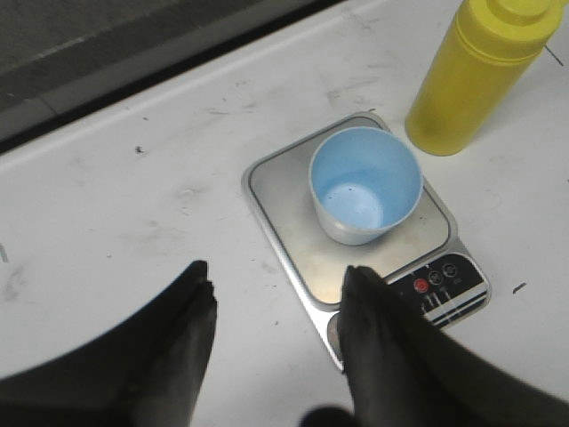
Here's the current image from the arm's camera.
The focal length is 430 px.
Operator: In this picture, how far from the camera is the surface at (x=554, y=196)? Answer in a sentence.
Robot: The camera is 0.414 meters from the surface at (x=554, y=196).
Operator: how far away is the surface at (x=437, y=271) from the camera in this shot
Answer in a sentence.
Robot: The surface at (x=437, y=271) sits about 0.368 meters away.
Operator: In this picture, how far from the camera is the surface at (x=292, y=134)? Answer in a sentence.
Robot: The camera is 0.442 meters from the surface at (x=292, y=134).
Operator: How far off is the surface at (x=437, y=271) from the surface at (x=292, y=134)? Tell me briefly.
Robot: Roughly 0.190 meters in a straight line.
